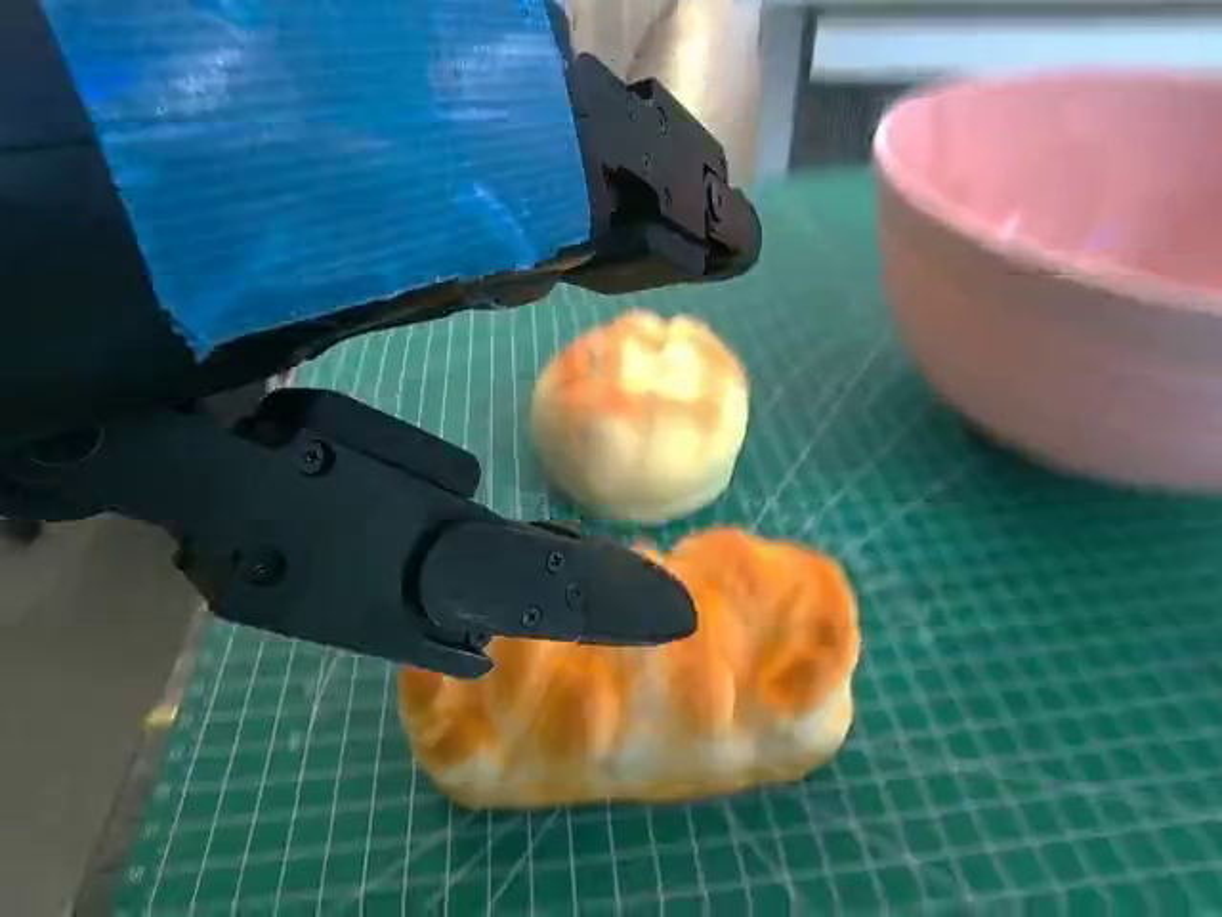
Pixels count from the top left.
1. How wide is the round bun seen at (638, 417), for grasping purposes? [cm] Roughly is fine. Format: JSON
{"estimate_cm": 7}
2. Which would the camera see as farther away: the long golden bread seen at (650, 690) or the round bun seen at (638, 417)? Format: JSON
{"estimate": "round bun"}
